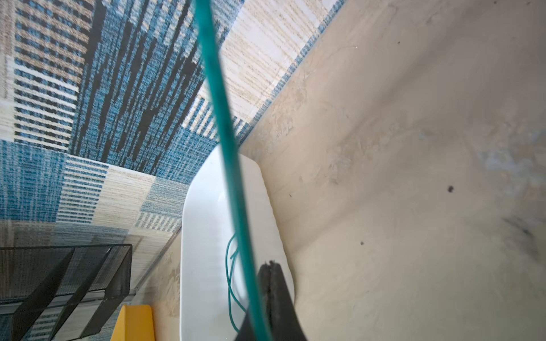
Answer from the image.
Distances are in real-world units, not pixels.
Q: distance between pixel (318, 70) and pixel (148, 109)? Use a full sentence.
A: The 3D distance between pixel (318, 70) and pixel (148, 109) comes to 0.284 meters.
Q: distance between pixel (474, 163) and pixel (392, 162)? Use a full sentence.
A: The 3D distance between pixel (474, 163) and pixel (392, 162) comes to 0.050 meters.
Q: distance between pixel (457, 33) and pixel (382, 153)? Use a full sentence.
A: The 3D distance between pixel (457, 33) and pixel (382, 153) comes to 0.106 meters.
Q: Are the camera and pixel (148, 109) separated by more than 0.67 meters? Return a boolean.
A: false
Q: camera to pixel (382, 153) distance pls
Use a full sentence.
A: The z-distance from the camera to pixel (382, 153) is 0.178 meters.
